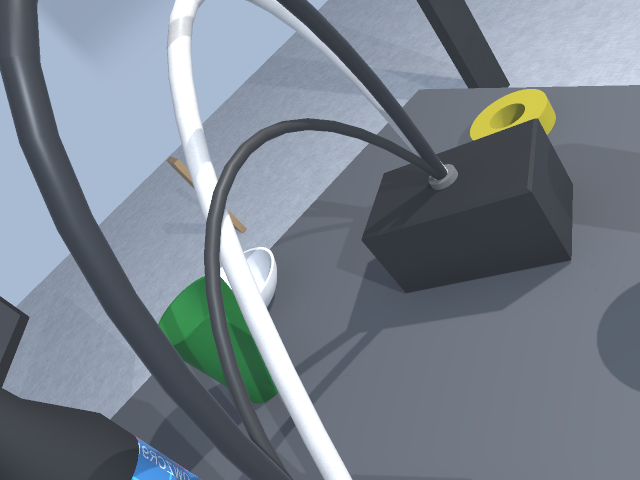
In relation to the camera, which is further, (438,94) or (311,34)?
(438,94)

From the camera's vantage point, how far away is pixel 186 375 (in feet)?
0.52

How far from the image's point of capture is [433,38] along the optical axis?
116.57 inches

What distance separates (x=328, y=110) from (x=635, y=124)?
285.2 centimetres

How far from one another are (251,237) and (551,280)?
234.4 cm

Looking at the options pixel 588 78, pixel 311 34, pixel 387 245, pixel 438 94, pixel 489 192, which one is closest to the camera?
pixel 311 34

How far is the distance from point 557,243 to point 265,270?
30.6 cm

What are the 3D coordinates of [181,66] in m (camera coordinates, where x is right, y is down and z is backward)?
(-0.061, -0.077, -0.250)

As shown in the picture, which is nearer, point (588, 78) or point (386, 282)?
point (386, 282)

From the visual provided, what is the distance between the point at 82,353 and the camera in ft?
9.70

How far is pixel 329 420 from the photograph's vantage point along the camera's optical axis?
39.7 cm

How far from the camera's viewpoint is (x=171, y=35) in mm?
254

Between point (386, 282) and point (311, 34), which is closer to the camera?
point (311, 34)

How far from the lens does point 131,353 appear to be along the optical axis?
8.517 ft

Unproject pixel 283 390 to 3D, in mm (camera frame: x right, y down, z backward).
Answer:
(-16, 65, -245)

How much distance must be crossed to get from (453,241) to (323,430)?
17.9 centimetres

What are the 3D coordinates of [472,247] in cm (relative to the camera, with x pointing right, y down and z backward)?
(10.2, 0.5, -37.9)

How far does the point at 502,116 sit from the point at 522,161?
16.8 cm

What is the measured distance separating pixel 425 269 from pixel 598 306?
11.9 centimetres

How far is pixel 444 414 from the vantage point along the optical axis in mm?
342

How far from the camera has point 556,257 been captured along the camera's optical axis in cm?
36.3

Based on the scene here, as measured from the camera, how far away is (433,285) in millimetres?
420

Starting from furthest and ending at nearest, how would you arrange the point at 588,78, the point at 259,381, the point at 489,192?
1. the point at 588,78
2. the point at 259,381
3. the point at 489,192
